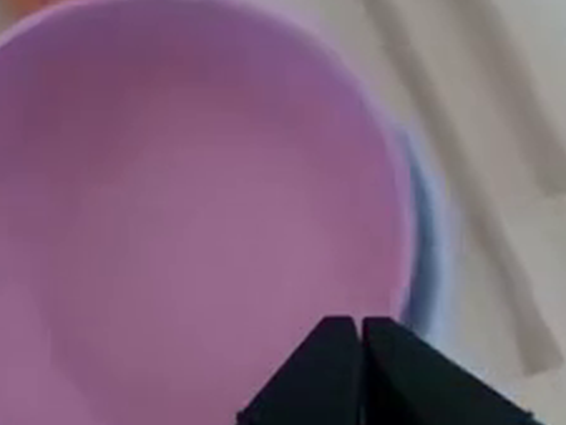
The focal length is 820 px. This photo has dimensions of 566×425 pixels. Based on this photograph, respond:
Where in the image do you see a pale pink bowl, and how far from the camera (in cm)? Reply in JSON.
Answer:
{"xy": [144, 230], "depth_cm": 29.0}

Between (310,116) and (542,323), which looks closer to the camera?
(310,116)

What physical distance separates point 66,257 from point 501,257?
0.186 m

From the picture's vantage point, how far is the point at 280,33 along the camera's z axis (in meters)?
0.254

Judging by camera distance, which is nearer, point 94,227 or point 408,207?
point 408,207

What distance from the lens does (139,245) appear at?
0.289 meters

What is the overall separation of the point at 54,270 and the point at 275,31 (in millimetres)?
111

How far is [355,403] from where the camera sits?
0.079 metres

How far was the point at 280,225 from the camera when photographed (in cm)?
28.2

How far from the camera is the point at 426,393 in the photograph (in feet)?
0.263

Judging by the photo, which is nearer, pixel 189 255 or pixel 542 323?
pixel 189 255

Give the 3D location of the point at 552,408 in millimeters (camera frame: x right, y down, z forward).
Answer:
(112, 81, 336)

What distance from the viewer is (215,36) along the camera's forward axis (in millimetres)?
263

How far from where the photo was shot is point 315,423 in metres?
0.073

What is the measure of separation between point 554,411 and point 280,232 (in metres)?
0.147

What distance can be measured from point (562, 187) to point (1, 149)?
0.242 m

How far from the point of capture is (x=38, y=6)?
0.368m

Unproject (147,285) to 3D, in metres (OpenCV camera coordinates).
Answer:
(-0.047, 0.025, 0.285)
